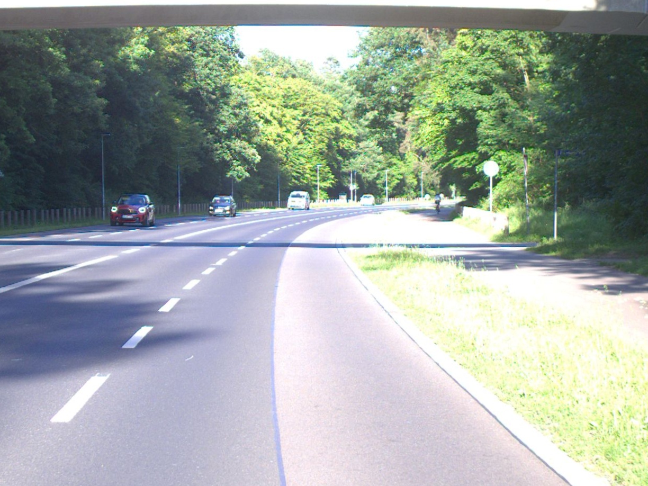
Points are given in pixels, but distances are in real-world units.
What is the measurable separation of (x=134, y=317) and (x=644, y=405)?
1106cm

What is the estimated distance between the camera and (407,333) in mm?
20935

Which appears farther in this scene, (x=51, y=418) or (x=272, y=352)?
(x=272, y=352)

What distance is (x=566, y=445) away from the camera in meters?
11.6

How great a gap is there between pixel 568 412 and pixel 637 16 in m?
27.9

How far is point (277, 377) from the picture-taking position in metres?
15.5

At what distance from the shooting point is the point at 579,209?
68.5m

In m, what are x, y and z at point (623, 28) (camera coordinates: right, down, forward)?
(6.79, -4.83, 41.42)

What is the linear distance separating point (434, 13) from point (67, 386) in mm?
26325

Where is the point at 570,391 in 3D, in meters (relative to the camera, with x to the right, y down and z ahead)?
(1.90, 1.13, 14.05)

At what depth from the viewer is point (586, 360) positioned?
15.9 meters

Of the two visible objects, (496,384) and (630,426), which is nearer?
(630,426)

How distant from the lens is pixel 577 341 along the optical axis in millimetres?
17260

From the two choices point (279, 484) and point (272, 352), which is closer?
point (279, 484)

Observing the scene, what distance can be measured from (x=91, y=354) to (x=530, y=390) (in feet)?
16.0

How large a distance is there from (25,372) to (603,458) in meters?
6.28

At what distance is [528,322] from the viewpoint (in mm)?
20748

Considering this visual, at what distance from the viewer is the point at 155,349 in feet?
59.5

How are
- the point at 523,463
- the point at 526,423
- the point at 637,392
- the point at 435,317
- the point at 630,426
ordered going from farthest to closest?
the point at 435,317
the point at 637,392
the point at 526,423
the point at 630,426
the point at 523,463

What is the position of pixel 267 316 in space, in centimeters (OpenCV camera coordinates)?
(-72, 94, 2306)

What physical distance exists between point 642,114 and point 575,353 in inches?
1377

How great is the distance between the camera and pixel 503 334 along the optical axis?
1945 centimetres

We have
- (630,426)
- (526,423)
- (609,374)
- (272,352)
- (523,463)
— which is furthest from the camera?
(272,352)
